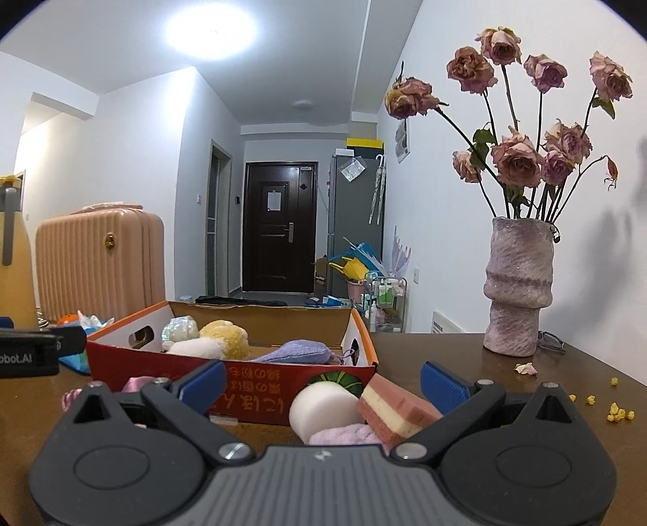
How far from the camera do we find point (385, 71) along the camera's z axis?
2.27m

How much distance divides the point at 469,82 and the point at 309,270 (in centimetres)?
447.7

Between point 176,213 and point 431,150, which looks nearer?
point 431,150

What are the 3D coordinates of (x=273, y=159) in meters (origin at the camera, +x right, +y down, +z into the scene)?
(-0.796, -2.097, 4.446)

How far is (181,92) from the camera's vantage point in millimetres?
2271

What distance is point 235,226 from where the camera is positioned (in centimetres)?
439.9

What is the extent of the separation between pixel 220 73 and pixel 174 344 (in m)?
3.34

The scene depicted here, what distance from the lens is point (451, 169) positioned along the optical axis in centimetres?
124.8

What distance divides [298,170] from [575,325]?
456.4 centimetres

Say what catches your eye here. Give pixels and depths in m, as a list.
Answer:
- open red cardboard box (259,374): 0.262 m
- brown tabletop (465,364): 0.431 m
- white foam cylinder (324,407): 0.223 m
- fuzzy pink cloth (348,436): 0.197 m
- pink-and-cream layered sponge (394,409): 0.185 m

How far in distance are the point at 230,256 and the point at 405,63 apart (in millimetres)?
3408

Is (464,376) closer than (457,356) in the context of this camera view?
Yes

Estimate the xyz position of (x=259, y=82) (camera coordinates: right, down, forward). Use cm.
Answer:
(-73.5, -237.9, 277.6)

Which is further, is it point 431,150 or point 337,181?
point 337,181

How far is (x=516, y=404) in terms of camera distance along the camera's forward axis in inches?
3.10

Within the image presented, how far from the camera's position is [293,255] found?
473.7 centimetres

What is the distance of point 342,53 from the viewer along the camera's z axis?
2.19 metres

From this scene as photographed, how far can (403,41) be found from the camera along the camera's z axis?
1715mm
